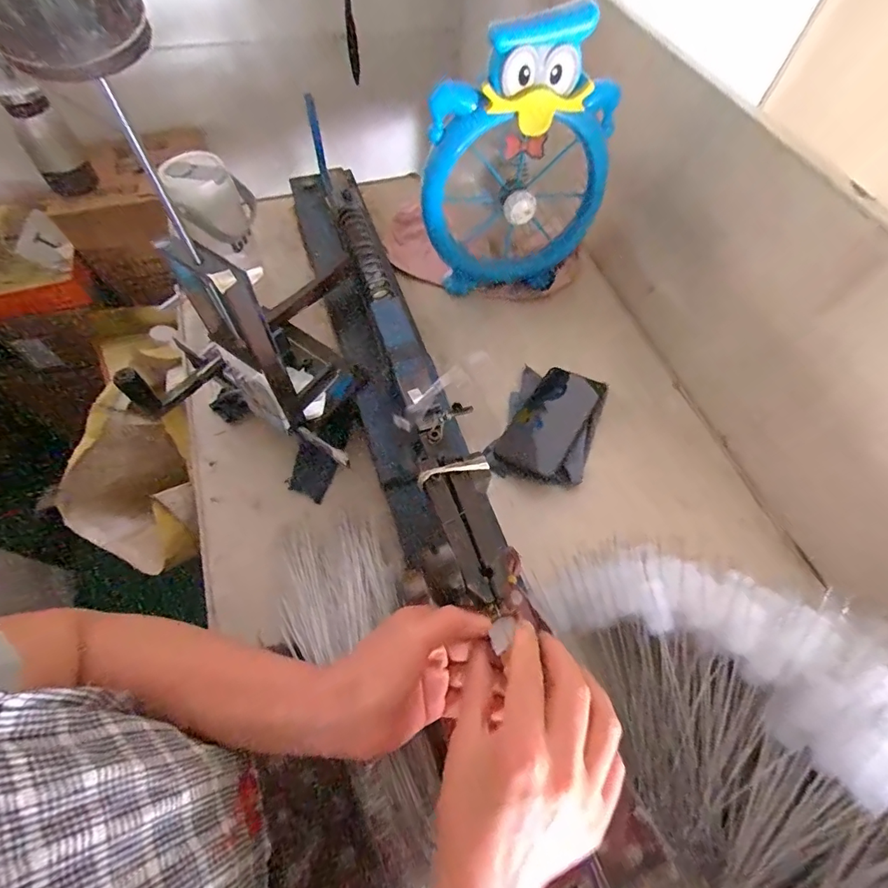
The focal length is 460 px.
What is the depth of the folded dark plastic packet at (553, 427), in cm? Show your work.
Opposite edges: (562, 368), (529, 480)
Physical size ≈ 14.0 cm
Size in the image = √((562 − 529)² + (480 − 368)²) = 117 px
Depth = focal length × physical size / size in the image = 460 × 14.0 / 117 = 55.0 cm
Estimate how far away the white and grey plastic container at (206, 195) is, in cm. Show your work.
Opposite edges: (165, 161), (244, 245)
Physical size ≈ 14.4 cm
Size in the image = √((244 − 165)² + (245 − 161)²) = 115 px
Depth = focal length × physical size / size in the image = 460 × 14.4 / 115 = 57.6 cm
